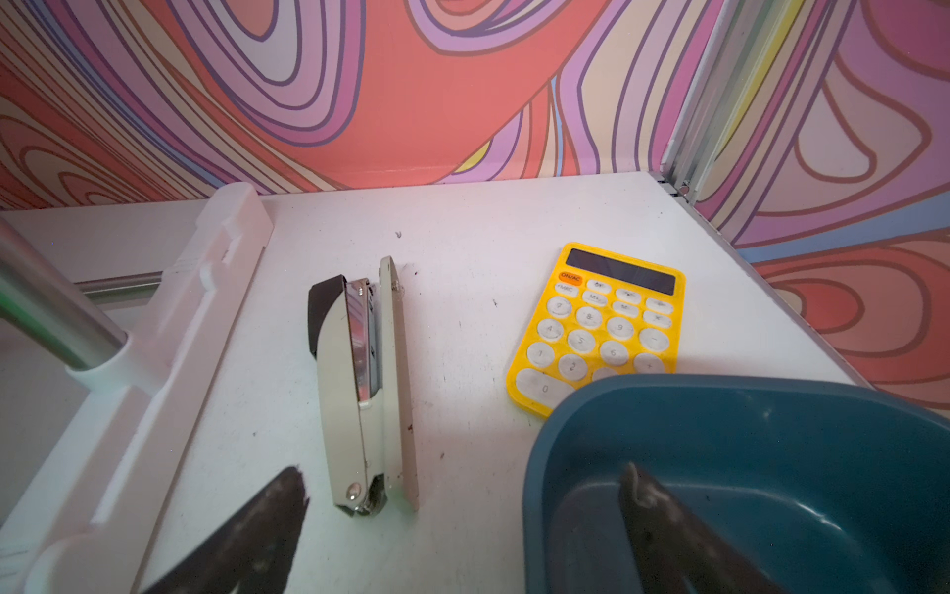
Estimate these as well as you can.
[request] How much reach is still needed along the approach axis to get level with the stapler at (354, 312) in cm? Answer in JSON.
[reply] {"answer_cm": 12.5}
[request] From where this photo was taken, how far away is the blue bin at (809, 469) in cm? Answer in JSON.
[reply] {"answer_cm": 14.4}
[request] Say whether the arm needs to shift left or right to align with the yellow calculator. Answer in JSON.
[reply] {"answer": "right"}
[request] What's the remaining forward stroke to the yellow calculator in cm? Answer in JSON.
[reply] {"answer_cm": 13.3}
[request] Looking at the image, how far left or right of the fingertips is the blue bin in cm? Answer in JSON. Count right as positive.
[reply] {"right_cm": 15.1}
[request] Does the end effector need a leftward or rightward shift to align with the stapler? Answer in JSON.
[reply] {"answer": "left"}
